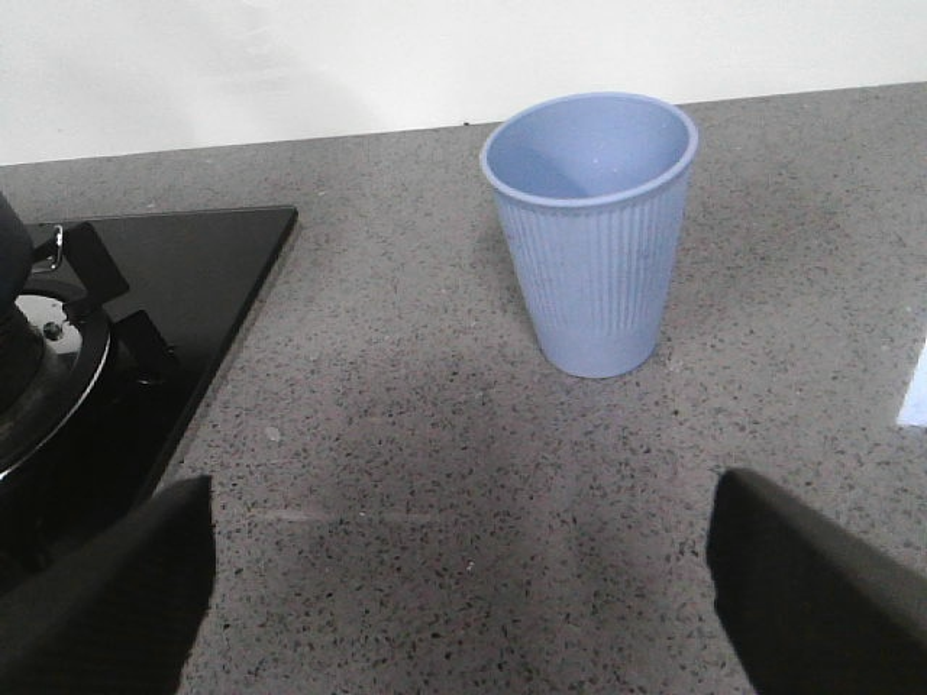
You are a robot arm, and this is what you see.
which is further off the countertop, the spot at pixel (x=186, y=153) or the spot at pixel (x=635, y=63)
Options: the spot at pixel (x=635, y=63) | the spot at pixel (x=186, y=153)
the spot at pixel (x=635, y=63)
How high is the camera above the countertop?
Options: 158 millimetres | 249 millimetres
249 millimetres
